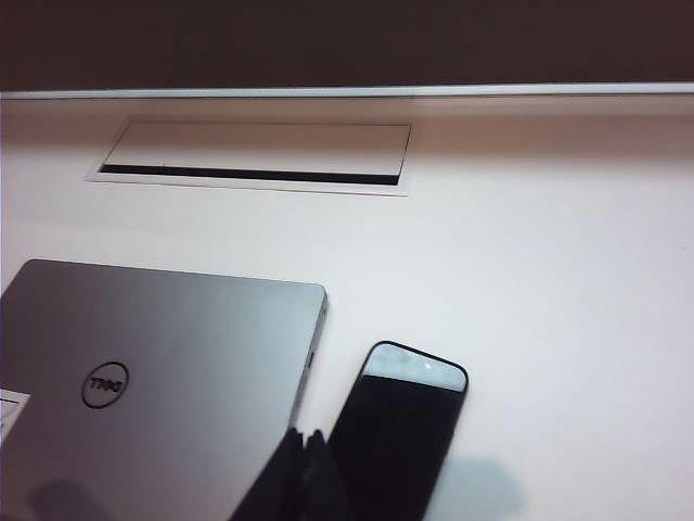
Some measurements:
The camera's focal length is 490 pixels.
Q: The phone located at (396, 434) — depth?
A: 35.1 cm.
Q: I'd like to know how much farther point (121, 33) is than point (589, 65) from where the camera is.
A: 8.4 cm.
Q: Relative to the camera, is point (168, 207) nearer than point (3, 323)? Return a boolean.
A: False
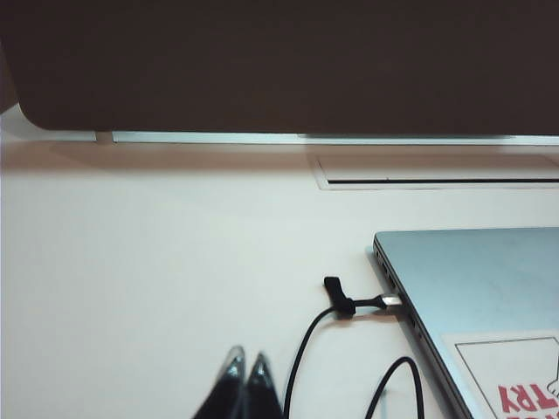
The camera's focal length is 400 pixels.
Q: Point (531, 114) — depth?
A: 64.3 cm.
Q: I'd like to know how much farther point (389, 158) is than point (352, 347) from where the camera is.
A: 31.6 cm.
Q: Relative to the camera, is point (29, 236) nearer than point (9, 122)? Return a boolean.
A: True
